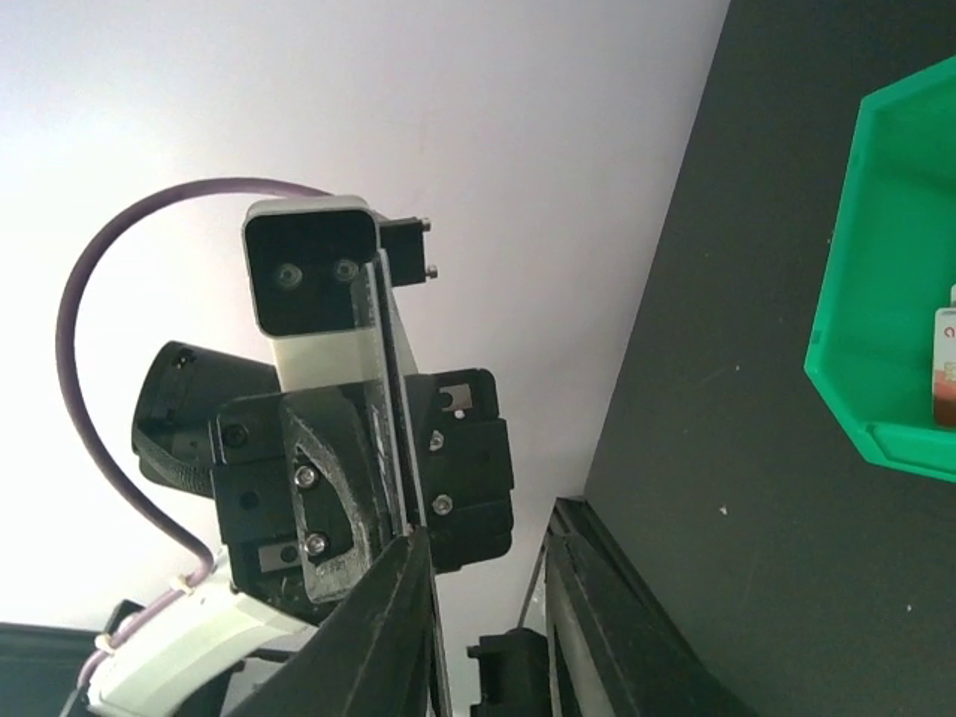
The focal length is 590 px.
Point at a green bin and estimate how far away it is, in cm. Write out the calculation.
Location: (891, 268)
Opposite edges: (880, 90), (880, 463)
Span in the image = 463 − 90 = 373 px
Physical span ≈ 18.3 cm
Distance = focal length × physical span / span in the image = 590 × 18.3 / 373 = 28.9 cm
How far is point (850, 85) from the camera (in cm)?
40.9
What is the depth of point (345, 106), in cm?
63.3
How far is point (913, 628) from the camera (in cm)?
29.3
